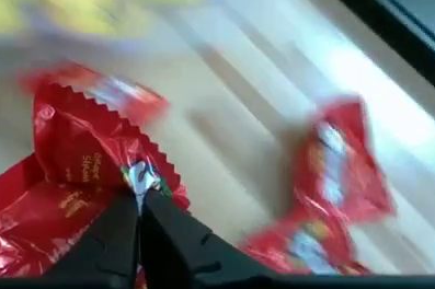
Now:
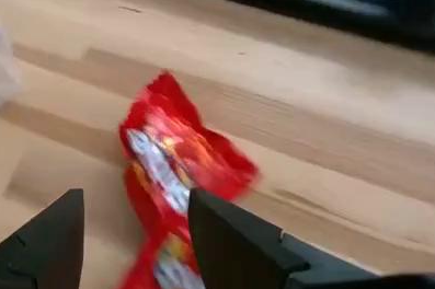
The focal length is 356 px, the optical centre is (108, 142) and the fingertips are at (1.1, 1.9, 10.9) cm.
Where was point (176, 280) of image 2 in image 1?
[304, 253]
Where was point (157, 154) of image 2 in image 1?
[334, 151]
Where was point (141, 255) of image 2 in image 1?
[281, 219]
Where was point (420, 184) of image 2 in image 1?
out of view
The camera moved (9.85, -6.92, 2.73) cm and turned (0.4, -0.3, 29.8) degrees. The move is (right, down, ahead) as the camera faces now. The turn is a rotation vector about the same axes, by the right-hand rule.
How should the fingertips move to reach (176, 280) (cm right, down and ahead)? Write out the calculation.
In image 1: (304, 253)
Lens distortion: small
Corrected for the turn = (304, 253) rotated by (-0.4, 0.3, -29.8) degrees = (337, 143)
Parallax in x = 337 - 176 = 161 px
Pixels from centre = 337 - 108 = 229 px
Depth = (focal length · move right - pixels from centre · move ahead) / parallax = (356 · 9.85 - 229 · 2.73) / 161 = (3506.6 - 625.17) / 161 = 2881.43 / 161 = 17.9 cm
Right of the camera = (x - centre x) · depth / focal length = (176 - 108) · 17.9 / 356 = 3.4 cm
Down from the camera = (y - centre y) · depth / focal length = (280 - 142) · 17.9 / 356 = 6.9 cm
Offset = (right, down, depth) - fingertips = (3.4, 6.9, 17.9) - (1.1, 1.9, 10.9) = (2.3, 5.0, 7.0) cm
Would closing now pinch that exact spot? no
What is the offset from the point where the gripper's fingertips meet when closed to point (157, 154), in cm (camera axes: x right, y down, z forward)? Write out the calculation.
In image 1: (334, 151)
Lens distortion: small
Corrected for the turn = (334, 151) rotated by (-0.4, 0.3, -29.8) degrees = (311, 39)
Parallax in x = 311 - 157 = 154 px
Pixels from centre = 311 - 108 = 203 px
Depth = (focal length · move right - pixels from centre · move ahead) / parallax = (356 · 9.85 - 203 · 2.73) / 154 = (3506.6 - 554.19) / 154 = 2952.41 / 154 = 19.2 cm
Right of the camera = (x - centre x) · depth / focal length = (157 - 108) · 19.2 / 356 = 2.6 cm
Down from the camera = (y - centre y) · depth / focal length = (154 - 142) · 19.2 / 356 = 0.6 cm
Offset = (right, down, depth) - fingertips = (2.6, 0.6, 19.2) - (1.1, 1.9, 10.9) = (1.5, -1.3, 8.3) cm
Would closing now pinch that exact spot? no
